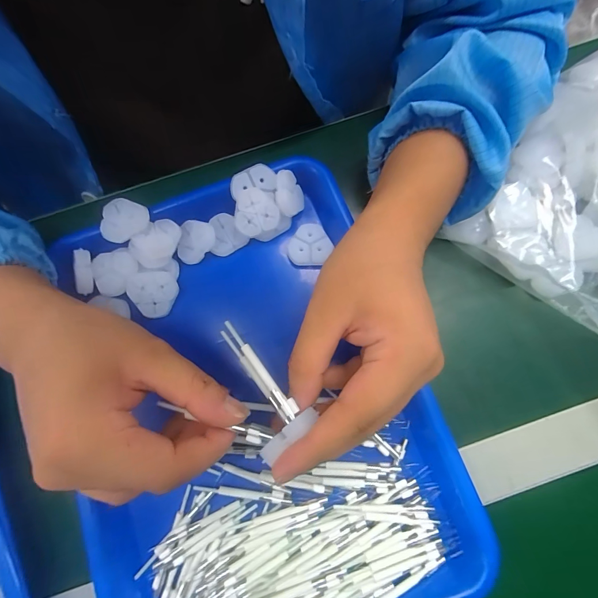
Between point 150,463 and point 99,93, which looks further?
point 99,93

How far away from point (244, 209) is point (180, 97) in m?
0.141

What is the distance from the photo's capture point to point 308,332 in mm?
180

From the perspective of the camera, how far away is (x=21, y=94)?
8.27 inches

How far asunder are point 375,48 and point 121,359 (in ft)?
0.952

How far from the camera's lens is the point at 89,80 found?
11.07 inches

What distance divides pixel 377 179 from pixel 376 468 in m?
0.218

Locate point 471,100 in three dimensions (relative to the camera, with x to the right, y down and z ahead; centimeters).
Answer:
(10.7, -12.3, 20.5)

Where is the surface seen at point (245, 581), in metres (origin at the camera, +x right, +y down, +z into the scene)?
(-0.035, 0.182, 0.213)

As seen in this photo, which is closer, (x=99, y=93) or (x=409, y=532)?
(x=409, y=532)

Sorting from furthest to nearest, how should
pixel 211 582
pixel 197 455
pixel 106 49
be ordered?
pixel 106 49, pixel 211 582, pixel 197 455

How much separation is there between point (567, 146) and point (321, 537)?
0.345 m

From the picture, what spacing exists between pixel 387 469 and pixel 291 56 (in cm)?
29.8

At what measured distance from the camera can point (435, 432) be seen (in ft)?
0.737

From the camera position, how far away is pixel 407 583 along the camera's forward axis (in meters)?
0.214

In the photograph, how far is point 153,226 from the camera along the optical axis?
268 mm

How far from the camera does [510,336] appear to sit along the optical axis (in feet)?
0.880

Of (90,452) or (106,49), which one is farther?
(106,49)

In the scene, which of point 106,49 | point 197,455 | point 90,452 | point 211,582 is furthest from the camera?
point 106,49

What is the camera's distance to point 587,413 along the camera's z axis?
9.77 inches

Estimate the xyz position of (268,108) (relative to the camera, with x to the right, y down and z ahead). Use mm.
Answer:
(-29, -185, 323)

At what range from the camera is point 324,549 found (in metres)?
0.217

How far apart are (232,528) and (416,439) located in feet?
0.473
